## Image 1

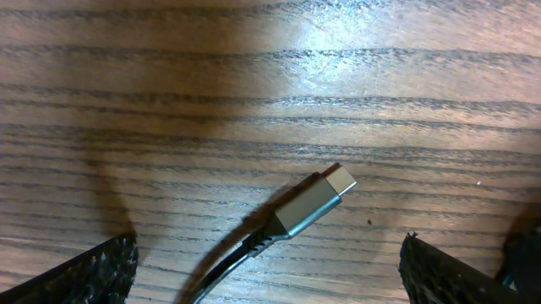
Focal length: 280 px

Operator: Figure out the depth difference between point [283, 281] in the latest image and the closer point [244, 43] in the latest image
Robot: 3.2 cm
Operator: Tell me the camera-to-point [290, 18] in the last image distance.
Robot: 7.7 cm
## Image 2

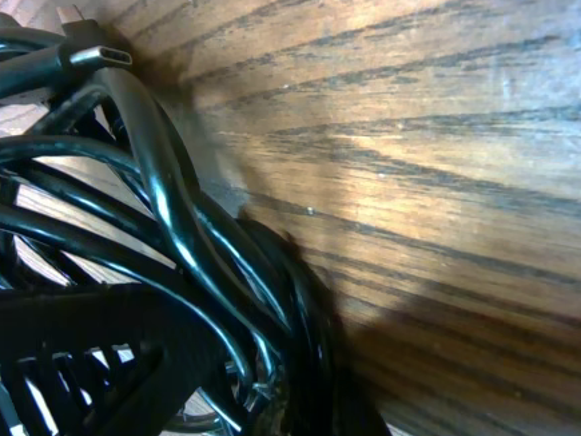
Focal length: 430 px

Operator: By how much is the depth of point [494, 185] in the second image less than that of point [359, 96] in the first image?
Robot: 3.0 cm
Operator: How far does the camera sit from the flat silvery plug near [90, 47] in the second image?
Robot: 10.2 cm
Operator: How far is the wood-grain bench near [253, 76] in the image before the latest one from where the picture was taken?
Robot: 8.1 cm
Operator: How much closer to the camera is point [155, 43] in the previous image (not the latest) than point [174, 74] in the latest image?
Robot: 2.7 cm
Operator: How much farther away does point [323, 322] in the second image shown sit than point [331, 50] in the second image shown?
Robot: 2.0 cm
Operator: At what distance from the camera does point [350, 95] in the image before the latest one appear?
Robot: 8.7 cm
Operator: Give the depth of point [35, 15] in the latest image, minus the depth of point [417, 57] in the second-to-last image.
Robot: 6.2 cm
